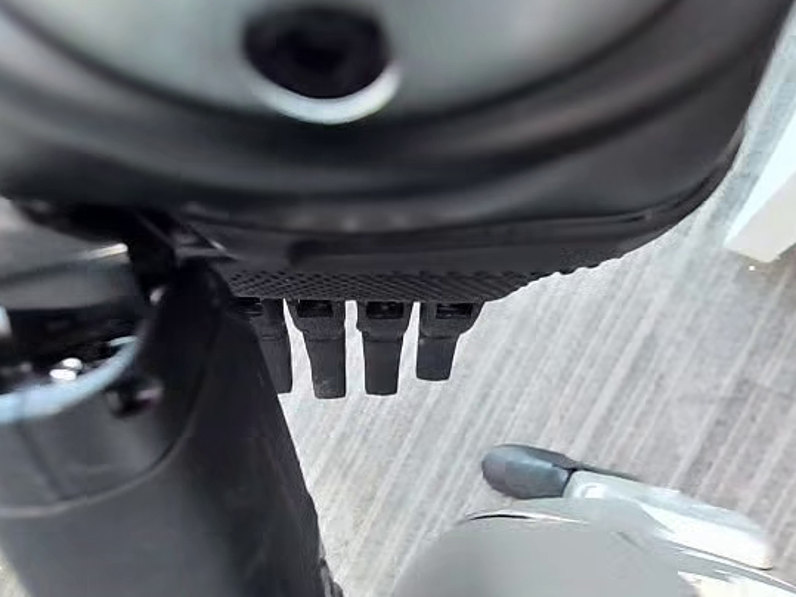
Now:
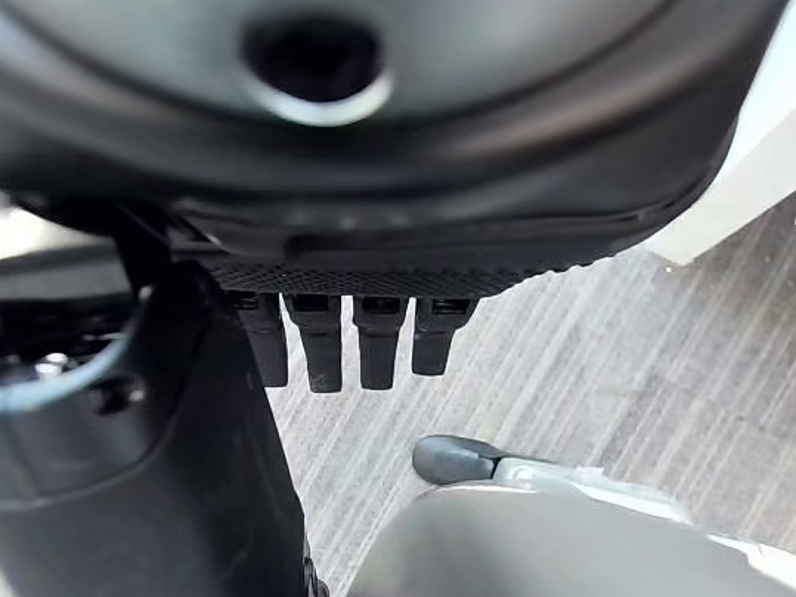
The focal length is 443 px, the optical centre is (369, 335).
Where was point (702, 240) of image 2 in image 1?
[785, 233]
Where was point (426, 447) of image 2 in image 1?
[496, 456]
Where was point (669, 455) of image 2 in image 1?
[769, 467]
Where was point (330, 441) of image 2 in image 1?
[399, 457]
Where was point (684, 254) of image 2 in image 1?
[767, 251]
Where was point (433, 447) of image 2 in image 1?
[504, 456]
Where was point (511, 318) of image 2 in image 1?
[580, 328]
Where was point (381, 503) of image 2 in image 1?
[454, 519]
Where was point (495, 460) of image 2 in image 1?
[569, 471]
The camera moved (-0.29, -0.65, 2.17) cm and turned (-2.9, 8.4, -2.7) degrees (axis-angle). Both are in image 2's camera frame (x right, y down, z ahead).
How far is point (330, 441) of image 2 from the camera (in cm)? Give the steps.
In image 1: (399, 457)
Lens distortion: small
With the camera's turn undone = (399, 457) rotated by (2.9, -8.4, 2.7) degrees = (329, 433)
Shift in y = 433 - 441 = -8 px, too small to triangulate
Depth by eye ≈ 69.2 cm
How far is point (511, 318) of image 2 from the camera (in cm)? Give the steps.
In image 1: (580, 328)
Lens distortion: small
With the camera's turn undone = (580, 328) rotated by (2.9, -8.4, 2.7) degrees = (506, 314)
Shift in x = 506 - 511 = -5 px, too small to triangulate
Depth by eye ≈ 65.0 cm
